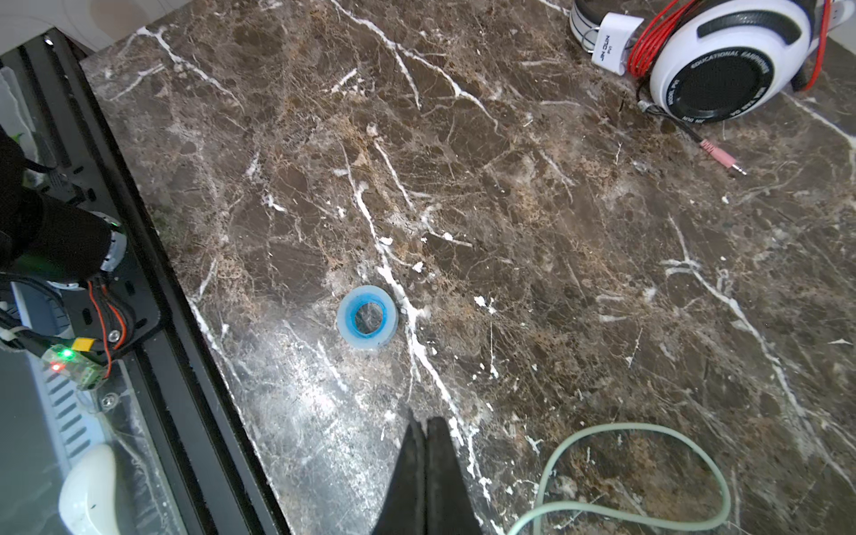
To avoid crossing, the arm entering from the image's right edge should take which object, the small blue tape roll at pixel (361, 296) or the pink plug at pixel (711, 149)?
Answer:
the pink plug
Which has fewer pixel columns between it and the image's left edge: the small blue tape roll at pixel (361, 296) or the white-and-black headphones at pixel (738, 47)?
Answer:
the small blue tape roll
